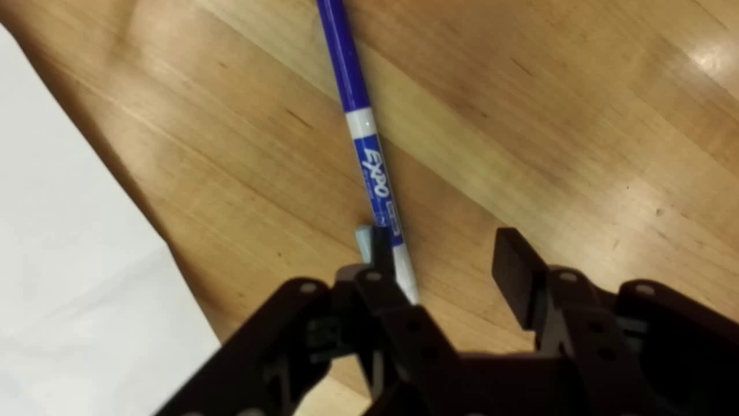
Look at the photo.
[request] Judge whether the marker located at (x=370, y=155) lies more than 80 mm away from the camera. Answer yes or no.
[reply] Yes.
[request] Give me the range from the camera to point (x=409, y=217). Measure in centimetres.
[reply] 19.1 cm.
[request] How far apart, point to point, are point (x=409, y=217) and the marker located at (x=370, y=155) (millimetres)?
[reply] 34 mm.
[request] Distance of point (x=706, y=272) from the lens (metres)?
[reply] 0.206 m.
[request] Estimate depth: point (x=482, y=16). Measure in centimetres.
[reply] 17.8 cm.
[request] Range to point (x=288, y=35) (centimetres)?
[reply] 17.4 cm.
